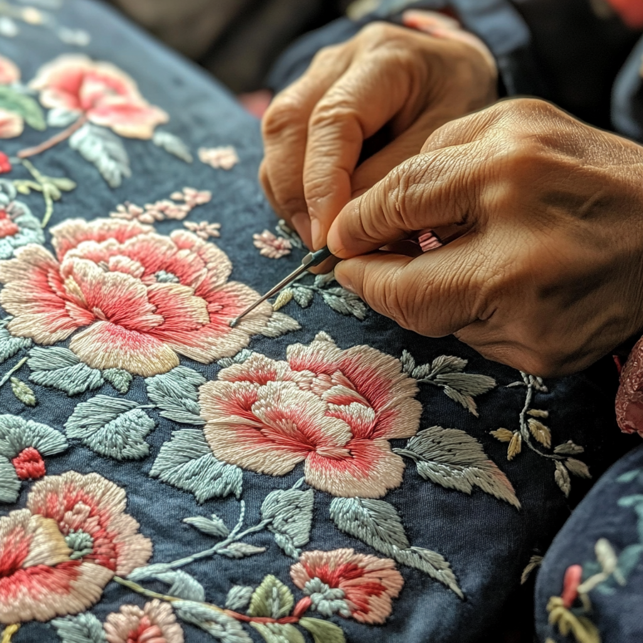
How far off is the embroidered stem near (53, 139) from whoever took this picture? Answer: 15.1 inches.
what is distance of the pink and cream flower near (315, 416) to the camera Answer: 12.0 inches.
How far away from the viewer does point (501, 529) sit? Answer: 11.4 inches.
